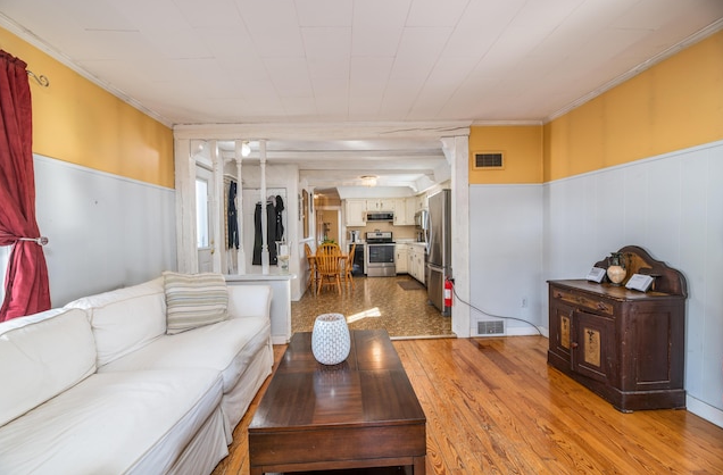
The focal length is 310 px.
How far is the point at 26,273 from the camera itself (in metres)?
1.68

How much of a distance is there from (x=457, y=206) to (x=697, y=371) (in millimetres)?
2198

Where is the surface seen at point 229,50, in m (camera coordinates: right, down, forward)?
(-0.86, -1.22, 2.03)

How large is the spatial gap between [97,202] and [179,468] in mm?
1977

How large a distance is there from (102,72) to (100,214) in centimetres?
103

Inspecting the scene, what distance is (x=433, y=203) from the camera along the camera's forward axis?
4.72 meters

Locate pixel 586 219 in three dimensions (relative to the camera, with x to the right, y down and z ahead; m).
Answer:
(2.08, -0.16, 2.88)

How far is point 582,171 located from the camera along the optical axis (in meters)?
2.95

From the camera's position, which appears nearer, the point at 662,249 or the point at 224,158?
the point at 662,249

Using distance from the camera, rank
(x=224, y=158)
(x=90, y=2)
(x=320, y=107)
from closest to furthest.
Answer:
(x=90, y=2), (x=320, y=107), (x=224, y=158)

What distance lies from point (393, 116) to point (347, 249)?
5.64 metres

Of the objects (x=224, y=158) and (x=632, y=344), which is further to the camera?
(x=224, y=158)

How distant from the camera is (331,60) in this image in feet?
7.09

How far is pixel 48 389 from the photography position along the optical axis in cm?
133

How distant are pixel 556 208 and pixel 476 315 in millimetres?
1427

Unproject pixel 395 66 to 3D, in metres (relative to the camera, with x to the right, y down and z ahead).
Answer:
(0.24, -1.23, 2.24)

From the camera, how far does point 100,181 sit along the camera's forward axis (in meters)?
2.33

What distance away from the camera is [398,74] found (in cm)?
236

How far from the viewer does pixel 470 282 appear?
351cm

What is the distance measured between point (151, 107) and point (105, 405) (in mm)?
2702

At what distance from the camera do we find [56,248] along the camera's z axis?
197 cm

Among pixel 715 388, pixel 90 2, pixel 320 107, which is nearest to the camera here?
pixel 90 2
